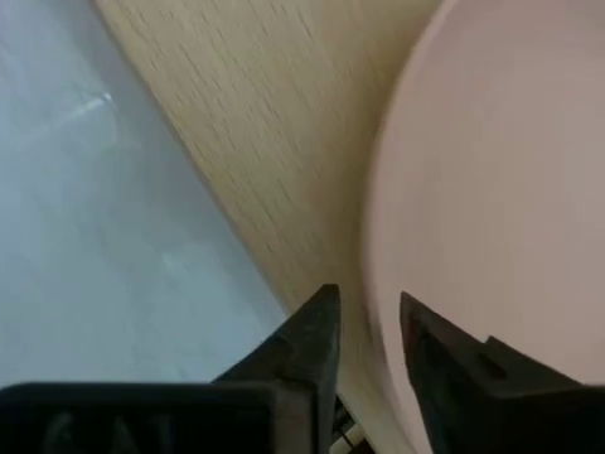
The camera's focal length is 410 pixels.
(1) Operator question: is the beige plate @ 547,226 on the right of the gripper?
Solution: yes
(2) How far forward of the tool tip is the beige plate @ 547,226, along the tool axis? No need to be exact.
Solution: 0.05 meters in the pointing direction.
